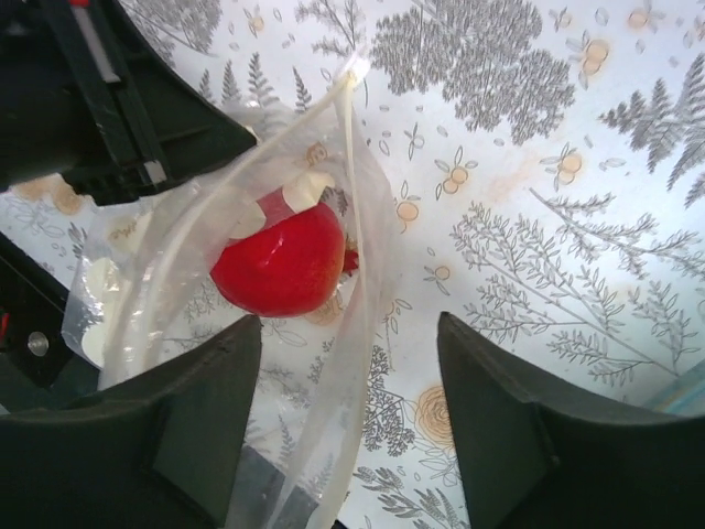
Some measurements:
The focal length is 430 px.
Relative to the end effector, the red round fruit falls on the left.
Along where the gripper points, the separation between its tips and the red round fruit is 0.054 m.
